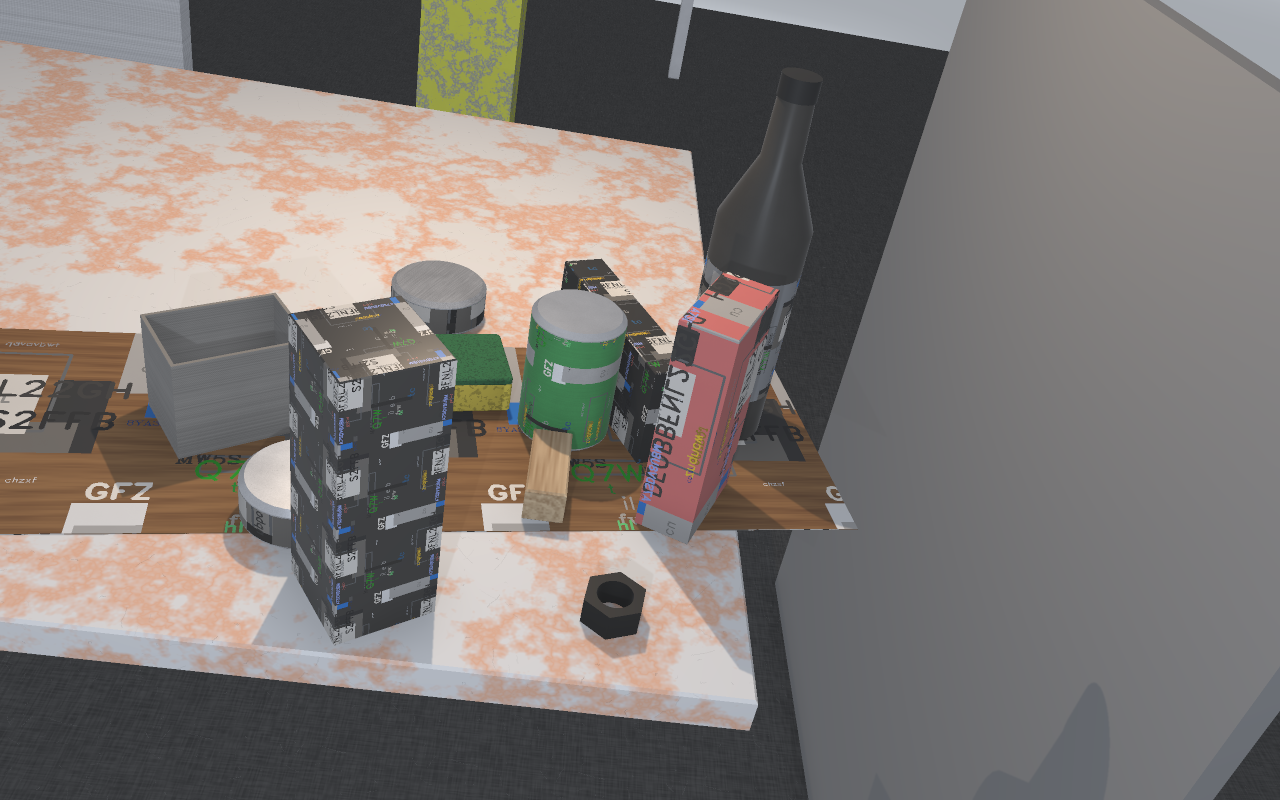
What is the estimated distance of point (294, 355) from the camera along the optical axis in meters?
0.61

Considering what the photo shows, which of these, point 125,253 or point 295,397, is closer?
point 295,397

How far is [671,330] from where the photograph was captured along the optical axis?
1056mm

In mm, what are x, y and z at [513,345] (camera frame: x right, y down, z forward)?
(-114, -49, 986)

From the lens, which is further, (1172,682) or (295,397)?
(1172,682)

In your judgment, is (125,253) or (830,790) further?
(830,790)

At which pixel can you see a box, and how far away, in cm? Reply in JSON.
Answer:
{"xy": [368, 462], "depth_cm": 60.2}

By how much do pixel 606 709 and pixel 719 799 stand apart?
921mm

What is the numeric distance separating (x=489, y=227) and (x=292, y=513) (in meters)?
0.55

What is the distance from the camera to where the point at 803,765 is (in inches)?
63.01

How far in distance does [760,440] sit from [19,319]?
0.62 metres

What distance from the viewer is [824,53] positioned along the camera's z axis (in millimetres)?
4781

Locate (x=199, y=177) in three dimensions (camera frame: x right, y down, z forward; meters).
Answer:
(-0.464, -0.234, 1.151)

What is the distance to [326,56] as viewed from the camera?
369.8 centimetres

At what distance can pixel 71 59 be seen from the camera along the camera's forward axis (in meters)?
1.35

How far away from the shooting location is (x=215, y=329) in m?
0.82

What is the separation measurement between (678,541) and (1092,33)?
0.63 m

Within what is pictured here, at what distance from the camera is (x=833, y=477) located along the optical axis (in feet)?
5.41

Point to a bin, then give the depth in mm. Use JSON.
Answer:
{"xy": [221, 384], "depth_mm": 771}
